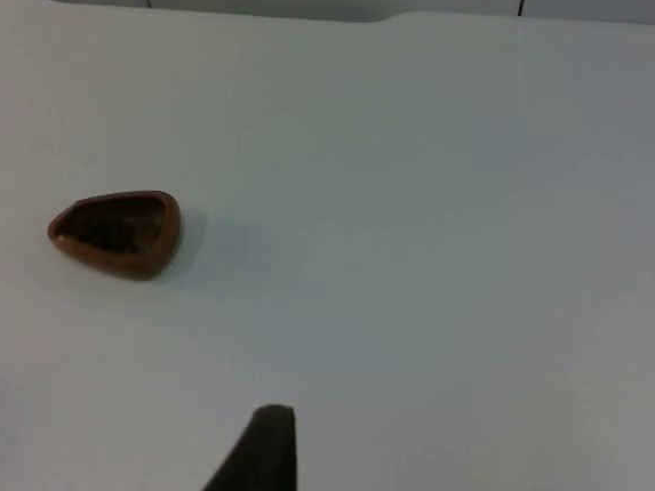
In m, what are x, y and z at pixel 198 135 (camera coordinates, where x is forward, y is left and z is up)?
(0.609, 0.112, 0.096)

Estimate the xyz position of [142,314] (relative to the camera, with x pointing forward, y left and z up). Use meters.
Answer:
(0.478, 0.127, -0.048)

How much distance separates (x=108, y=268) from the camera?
0.484 m

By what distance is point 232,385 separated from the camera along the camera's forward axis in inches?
17.29

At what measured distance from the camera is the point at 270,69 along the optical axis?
67.6 centimetres

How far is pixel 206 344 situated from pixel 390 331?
0.123 meters

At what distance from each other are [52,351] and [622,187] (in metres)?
0.440

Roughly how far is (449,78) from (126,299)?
36.6 cm

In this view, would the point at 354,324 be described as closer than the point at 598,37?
Yes

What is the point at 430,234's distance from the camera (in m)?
0.525

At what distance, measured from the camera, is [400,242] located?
1.705 ft

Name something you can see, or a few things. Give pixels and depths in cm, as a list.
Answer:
- beans [109,228]: 51.4 cm

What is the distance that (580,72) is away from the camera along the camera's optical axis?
66.4cm

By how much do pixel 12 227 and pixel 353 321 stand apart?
27.4 centimetres

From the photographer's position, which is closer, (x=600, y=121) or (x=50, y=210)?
(x=50, y=210)

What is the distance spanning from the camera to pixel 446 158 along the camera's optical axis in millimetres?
585

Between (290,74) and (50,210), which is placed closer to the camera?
(50,210)

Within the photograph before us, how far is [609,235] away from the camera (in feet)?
1.708
